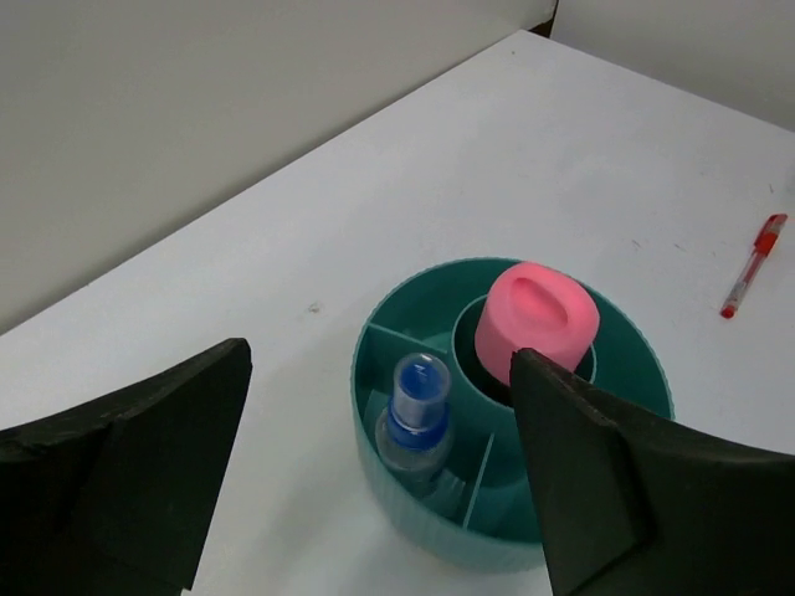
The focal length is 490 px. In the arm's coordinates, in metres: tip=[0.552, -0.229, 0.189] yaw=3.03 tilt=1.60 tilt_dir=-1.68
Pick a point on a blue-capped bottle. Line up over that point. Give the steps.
Blue-capped bottle: at (413, 427)
Going straight down, the gripper lands at: (380, 464)
Offset right in the image ≈ 0.013 m
Offset up in the image ≈ 0.009 m
Image right, in the arm's axes = (cos(yaw), sin(yaw)) = (cos(3.03), sin(3.03)) = (-0.994, 0.111)
Image up, in the arm's axes = (-sin(yaw), cos(yaw)) = (-0.111, -0.994)
Move = offset right * image right + offset up * image up = 0.013 * (-0.994, 0.111) + 0.009 * (-0.111, -0.994) = (-0.014, -0.008) m
Target = tip + move = (0.552, -0.229) + (-0.014, -0.008) = (0.538, -0.237) m
Length of the move = sqrt((-0.014)^2 + (-0.008)^2) = 0.016 m
Lined up before the move (within 0.02 m)? 0.016 < 0.02, so yes
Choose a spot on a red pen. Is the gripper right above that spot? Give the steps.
Red pen: at (765, 241)
Going straight down, the gripper lands at: (380, 464)
Offset right in the image ≈ 0.325 m
Offset up in the image ≈ 0.230 m
Image right, in the arm's axes = (cos(yaw), sin(yaw)) = (cos(3.03), sin(3.03)) = (-0.994, 0.111)
Image up, in the arm's axes = (-sin(yaw), cos(yaw)) = (-0.111, -0.994)
Move = offset right * image right + offset up * image up = 0.325 * (-0.994, 0.111) + 0.230 * (-0.111, -0.994) = (-0.349, -0.193) m
Target = tip + move = (0.552, -0.229) + (-0.349, -0.193) = (0.203, -0.422) m
Length of the move = sqrt((-0.349)^2 + (-0.193)^2) = 0.399 m
Lined up (within 0.02 m)? 0.399 >= 0.02, so no
